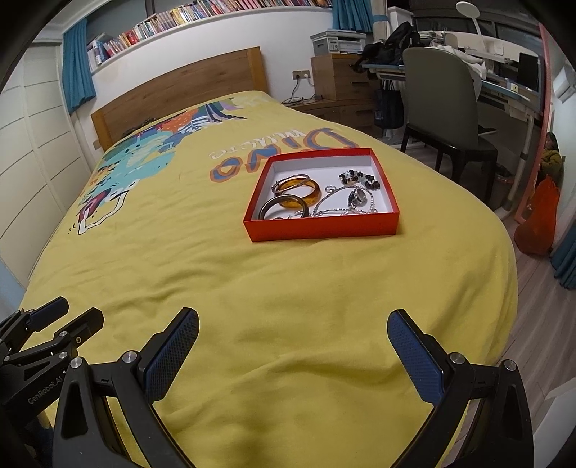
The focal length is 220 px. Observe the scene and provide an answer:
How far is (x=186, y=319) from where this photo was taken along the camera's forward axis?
93 millimetres

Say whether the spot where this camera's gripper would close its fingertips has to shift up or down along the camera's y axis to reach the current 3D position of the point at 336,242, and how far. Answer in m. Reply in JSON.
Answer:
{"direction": "up", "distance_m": 0.040}

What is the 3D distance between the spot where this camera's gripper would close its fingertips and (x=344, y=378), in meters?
0.091

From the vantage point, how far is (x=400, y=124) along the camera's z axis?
150.5 centimetres

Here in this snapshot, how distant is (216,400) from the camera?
135 millimetres

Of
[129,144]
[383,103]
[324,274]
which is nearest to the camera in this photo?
[324,274]

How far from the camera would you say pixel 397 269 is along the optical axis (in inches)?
9.15

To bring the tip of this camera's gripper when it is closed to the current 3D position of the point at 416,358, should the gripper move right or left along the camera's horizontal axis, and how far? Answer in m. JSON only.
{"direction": "right", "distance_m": 0.049}

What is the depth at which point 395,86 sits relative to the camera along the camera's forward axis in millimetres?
1362

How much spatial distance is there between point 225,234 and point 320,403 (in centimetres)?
26.1

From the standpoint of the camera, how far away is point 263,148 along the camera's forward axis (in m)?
0.534

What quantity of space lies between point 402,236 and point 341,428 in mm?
231

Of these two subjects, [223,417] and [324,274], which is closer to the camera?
[223,417]

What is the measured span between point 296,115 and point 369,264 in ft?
2.859

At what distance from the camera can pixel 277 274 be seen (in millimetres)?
252

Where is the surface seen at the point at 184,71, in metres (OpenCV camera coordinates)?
(-0.874, -1.404, 1.206)

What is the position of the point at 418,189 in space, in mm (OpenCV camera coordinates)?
(218, -98, 334)

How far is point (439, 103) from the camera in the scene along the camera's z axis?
0.652 m

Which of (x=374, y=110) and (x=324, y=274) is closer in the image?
(x=324, y=274)

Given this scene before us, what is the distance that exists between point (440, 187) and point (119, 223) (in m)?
0.700

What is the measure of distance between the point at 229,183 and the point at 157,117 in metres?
1.655

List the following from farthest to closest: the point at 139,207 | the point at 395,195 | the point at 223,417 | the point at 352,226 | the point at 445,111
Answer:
the point at 445,111 → the point at 139,207 → the point at 395,195 → the point at 352,226 → the point at 223,417

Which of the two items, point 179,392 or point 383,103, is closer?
point 179,392

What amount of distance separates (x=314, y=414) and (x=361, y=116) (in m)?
2.026

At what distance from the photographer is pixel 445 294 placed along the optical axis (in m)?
0.197

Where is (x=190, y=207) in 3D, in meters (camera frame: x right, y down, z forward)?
(-0.195, -0.074, 0.388)

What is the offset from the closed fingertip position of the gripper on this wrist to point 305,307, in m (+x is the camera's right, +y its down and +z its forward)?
(0.011, 0.025, 0.085)
